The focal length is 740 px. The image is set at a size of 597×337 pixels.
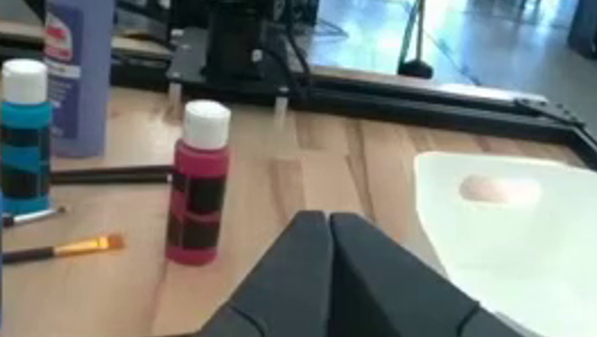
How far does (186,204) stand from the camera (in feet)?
1.445

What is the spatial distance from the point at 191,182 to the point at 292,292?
1.189 ft

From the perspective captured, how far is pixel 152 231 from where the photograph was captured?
19.19 inches

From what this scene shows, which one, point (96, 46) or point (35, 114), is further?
point (96, 46)

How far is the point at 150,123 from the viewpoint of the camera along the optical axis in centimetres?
65.8

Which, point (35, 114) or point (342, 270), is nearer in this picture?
point (342, 270)

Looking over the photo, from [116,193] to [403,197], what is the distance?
23.0cm

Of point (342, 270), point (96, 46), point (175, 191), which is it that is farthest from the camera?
point (96, 46)

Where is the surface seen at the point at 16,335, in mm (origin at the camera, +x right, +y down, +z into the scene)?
(-144, 86, 370)

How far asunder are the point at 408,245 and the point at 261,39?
0.988 ft

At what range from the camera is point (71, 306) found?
1.309 ft

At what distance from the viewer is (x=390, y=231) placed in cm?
54.3

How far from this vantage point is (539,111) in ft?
2.697

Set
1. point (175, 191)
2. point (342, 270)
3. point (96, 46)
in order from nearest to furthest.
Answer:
point (342, 270) → point (175, 191) → point (96, 46)

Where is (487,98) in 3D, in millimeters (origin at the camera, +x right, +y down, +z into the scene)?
(212, -80, 838)

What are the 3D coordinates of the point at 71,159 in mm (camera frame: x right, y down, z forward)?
(-177, -7, 562)

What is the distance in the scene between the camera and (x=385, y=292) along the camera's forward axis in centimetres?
7.9

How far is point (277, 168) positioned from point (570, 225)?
0.235 metres

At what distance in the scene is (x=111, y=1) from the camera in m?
0.531

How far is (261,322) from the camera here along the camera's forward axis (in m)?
0.070

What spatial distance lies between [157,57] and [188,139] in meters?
0.361
